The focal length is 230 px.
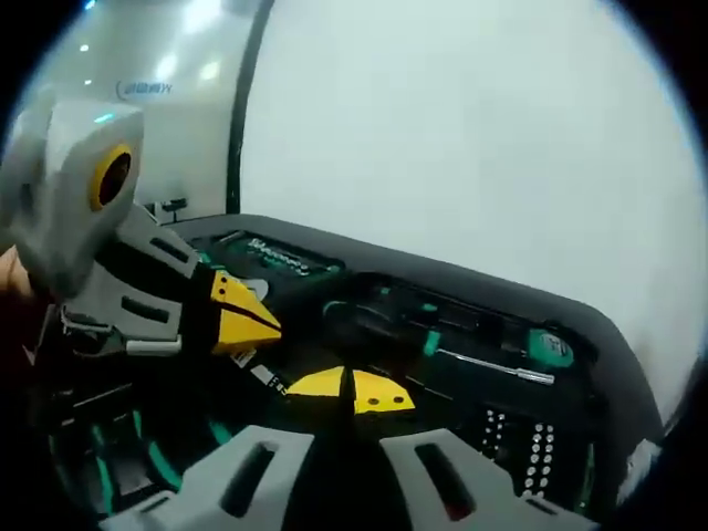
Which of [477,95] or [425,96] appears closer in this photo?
[477,95]

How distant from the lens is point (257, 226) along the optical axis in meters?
0.59

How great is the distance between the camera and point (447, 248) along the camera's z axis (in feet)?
1.54

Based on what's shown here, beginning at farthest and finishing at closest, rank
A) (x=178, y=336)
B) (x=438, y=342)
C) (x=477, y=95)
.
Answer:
1. (x=477, y=95)
2. (x=438, y=342)
3. (x=178, y=336)

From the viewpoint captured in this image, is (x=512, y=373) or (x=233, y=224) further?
(x=233, y=224)

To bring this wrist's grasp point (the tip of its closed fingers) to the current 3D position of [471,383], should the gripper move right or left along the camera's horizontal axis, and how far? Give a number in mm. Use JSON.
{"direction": "right", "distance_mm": 66}

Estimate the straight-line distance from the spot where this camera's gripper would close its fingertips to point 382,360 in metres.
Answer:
0.02

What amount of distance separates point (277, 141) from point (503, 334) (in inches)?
31.10

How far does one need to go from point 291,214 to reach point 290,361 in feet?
2.07

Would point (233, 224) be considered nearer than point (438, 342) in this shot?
No

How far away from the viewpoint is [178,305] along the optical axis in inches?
3.76

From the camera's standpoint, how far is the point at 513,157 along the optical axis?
1.104ft

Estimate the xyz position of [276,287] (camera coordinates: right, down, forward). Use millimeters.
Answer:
(-75, 22, 223)

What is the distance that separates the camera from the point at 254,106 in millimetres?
700

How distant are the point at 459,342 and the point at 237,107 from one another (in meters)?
1.07

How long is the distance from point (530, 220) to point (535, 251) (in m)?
0.06

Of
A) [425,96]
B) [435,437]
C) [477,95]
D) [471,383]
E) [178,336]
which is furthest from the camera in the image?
[425,96]

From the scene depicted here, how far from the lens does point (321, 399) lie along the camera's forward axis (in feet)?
0.25

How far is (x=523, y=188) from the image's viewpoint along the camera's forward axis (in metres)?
0.34

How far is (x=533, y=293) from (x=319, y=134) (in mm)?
636

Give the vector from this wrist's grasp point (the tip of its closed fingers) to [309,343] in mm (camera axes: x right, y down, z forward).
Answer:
(-41, 0, 30)

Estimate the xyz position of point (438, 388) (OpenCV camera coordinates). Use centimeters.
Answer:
(5.3, 7.5, 12.1)

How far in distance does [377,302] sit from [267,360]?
122 mm

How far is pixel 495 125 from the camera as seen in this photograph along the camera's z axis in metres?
0.34

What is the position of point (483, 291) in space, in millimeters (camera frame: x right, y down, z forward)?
(193, 39, 301)

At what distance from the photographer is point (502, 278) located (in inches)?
16.08

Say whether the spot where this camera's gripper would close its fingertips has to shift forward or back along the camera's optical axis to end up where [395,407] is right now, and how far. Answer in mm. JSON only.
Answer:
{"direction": "back", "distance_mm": 57}
